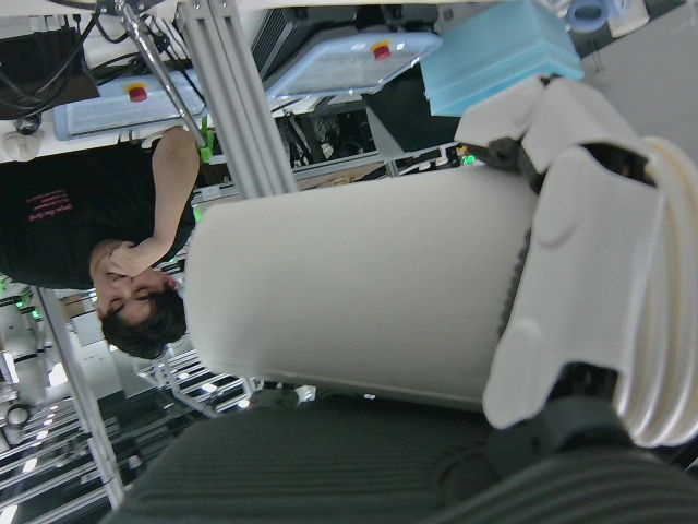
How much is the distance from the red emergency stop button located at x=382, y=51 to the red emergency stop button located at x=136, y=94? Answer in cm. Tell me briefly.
roughly 40.1 centimeters
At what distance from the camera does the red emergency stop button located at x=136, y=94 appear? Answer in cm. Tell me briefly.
Around 81.9 centimeters.
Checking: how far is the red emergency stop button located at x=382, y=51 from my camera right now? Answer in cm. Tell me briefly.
Approximately 76.8 centimeters.
